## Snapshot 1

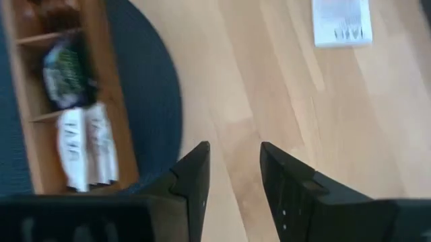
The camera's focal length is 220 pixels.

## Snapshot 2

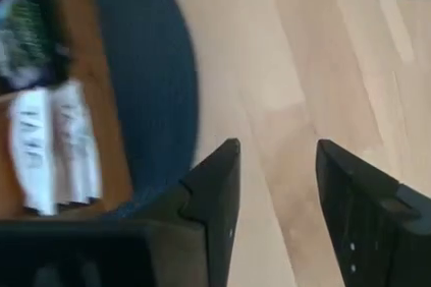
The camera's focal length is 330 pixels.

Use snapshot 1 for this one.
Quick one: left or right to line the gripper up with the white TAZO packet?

left

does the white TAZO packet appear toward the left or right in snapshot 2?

left

